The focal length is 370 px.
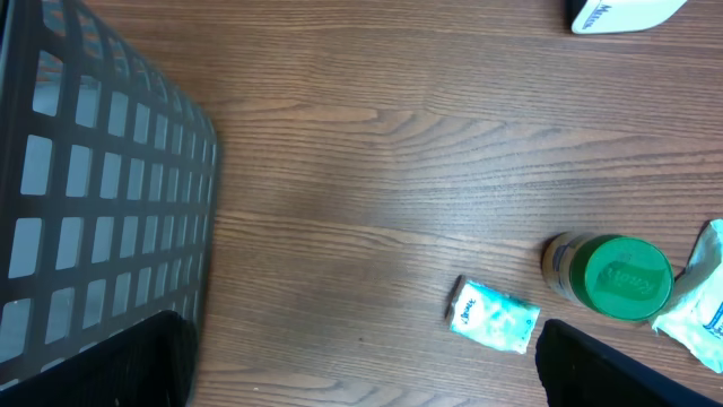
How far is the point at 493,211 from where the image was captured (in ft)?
1.224

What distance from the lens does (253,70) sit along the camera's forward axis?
0.398m

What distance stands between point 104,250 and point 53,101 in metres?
0.086

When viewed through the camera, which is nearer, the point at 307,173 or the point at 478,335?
the point at 478,335

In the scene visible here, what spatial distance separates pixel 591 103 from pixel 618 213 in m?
0.114

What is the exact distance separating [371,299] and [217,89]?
28.0 centimetres

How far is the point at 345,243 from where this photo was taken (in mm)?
384

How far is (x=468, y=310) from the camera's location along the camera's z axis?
1.137 feet

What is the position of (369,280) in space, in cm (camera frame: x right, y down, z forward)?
(0.7, 7.9, 38.1)

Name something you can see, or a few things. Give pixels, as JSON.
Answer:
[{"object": "dark mesh basket", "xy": [102, 226]}]

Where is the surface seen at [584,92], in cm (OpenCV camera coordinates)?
(22.5, -11.4, 36.9)

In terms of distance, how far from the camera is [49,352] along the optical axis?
0.174 m

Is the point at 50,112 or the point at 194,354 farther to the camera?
the point at 194,354

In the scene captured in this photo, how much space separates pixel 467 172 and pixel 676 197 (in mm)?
206

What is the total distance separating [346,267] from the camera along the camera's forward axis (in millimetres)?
383

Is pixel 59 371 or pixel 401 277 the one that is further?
pixel 401 277

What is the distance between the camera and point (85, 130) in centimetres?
18.3

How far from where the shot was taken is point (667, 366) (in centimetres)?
35.5
